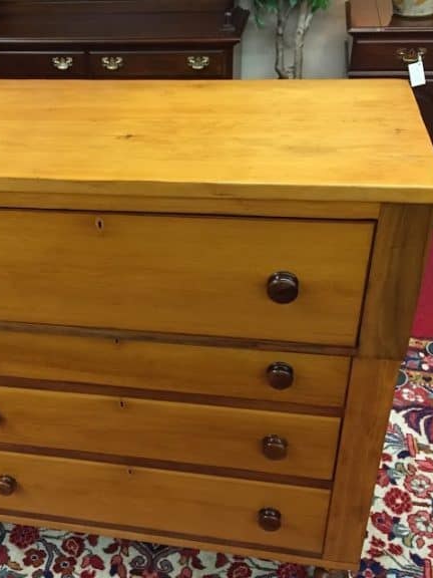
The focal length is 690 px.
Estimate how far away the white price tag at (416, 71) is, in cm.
239.8
